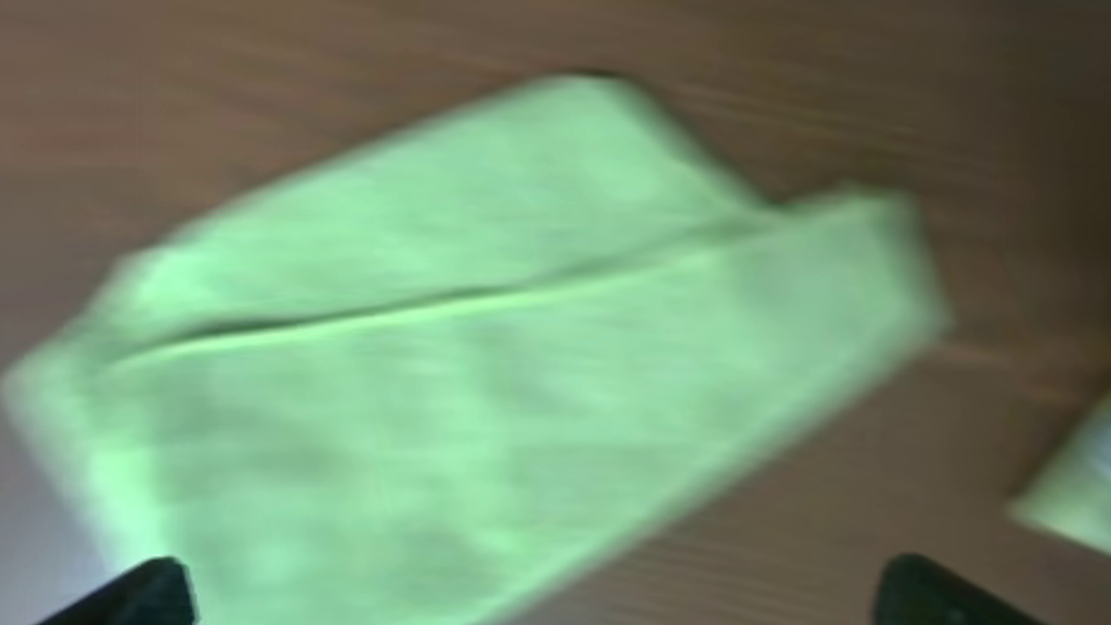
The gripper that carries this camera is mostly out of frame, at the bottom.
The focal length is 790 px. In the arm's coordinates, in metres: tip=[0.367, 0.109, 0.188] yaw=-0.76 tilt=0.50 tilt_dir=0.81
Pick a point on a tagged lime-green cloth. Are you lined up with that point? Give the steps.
Tagged lime-green cloth: at (450, 358)
Where the gripper would land: (524, 459)
Offset right in the image ~ -0.028 m
Offset up in the image ~ 0.037 m
Image right, in the arm's axes = (cos(yaw), sin(yaw)) = (cos(-0.76), sin(-0.76)) = (0.725, -0.689)
Image up, in the arm's axes = (-sin(yaw), cos(yaw)) = (0.689, 0.725)
Move = offset right * image right + offset up * image up = -0.028 * (0.725, -0.689) + 0.037 * (0.689, 0.725) = (0.005, 0.046) m
Goal = tip + move = (0.367, 0.109) + (0.005, 0.046) = (0.372, 0.155) m
Length of the move = sqrt(0.005**2 + 0.046**2) = 0.046 m
Lined up (within 0.02 m)? 0.046 >= 0.02, so no
